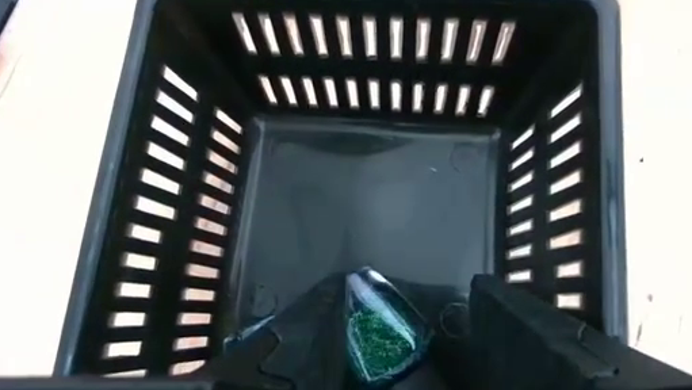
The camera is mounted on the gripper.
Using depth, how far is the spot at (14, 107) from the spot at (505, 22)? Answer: 18.1 cm
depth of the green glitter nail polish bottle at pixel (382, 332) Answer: 12.0 cm
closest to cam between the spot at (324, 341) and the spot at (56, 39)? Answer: The spot at (324, 341)
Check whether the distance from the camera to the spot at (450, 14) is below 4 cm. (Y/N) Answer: N
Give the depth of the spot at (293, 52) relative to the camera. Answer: 12.5 cm
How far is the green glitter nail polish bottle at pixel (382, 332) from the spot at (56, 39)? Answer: 17.2 cm
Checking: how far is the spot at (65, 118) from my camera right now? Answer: 17.1 cm
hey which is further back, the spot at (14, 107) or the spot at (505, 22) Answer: The spot at (14, 107)
